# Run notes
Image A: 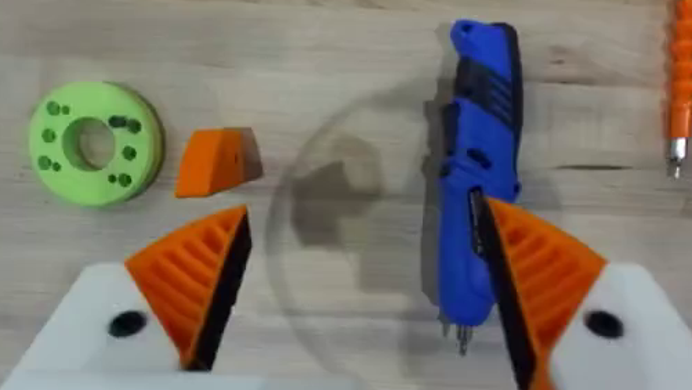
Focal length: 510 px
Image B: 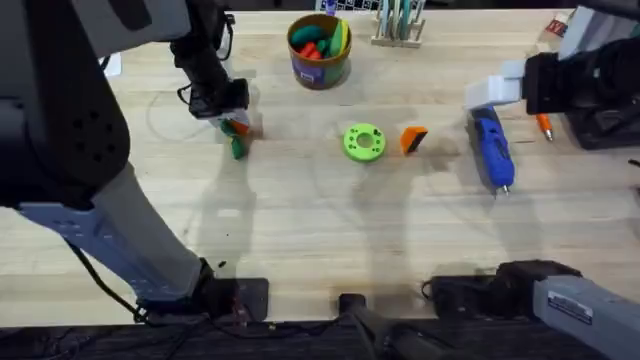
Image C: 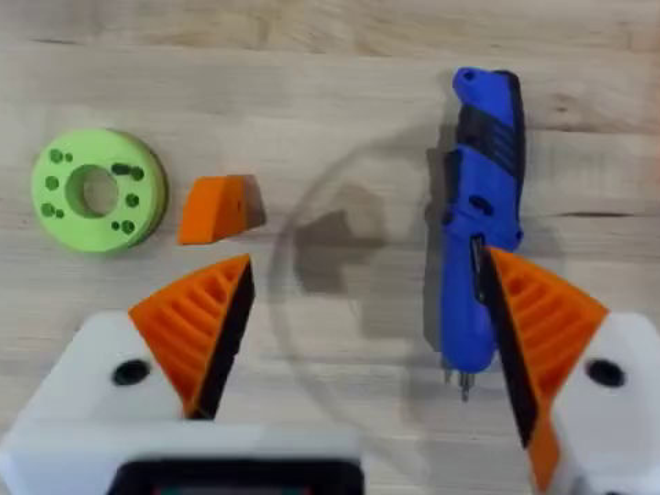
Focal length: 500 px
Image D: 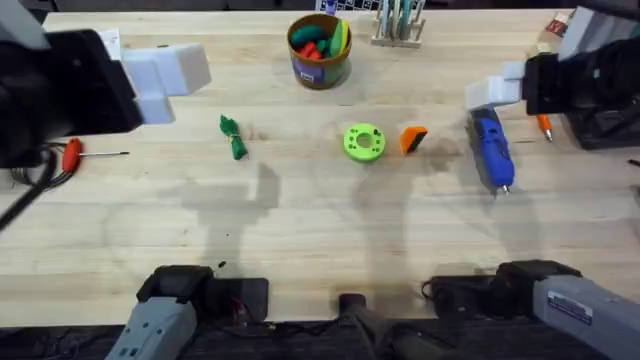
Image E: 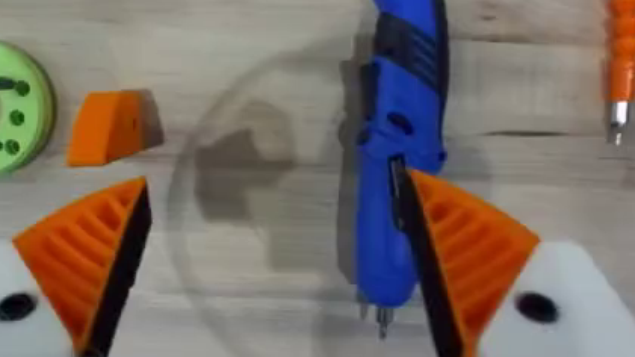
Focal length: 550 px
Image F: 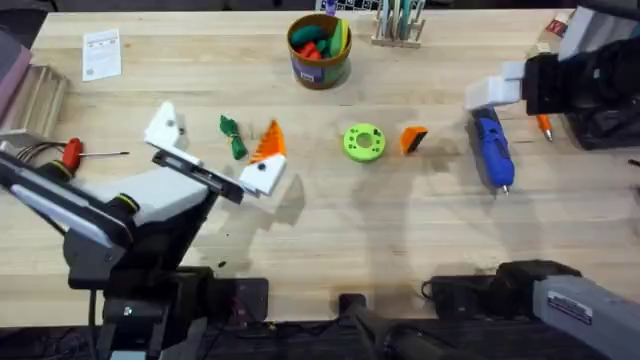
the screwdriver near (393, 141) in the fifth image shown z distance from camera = 0.337 m
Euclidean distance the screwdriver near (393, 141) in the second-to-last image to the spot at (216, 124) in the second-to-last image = 0.117 m
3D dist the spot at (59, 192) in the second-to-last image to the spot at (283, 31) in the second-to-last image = 0.187 m
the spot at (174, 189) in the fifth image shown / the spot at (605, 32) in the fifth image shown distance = 0.303 m
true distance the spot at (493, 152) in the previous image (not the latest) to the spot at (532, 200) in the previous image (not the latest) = 0.043 m
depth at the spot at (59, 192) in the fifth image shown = 0.362 m
